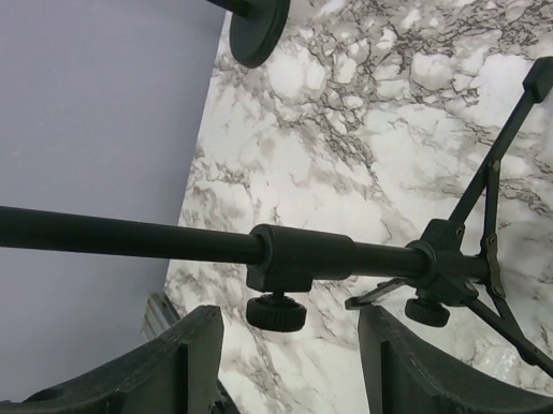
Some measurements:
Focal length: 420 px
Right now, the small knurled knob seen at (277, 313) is 0.006 m from the gripper tips.
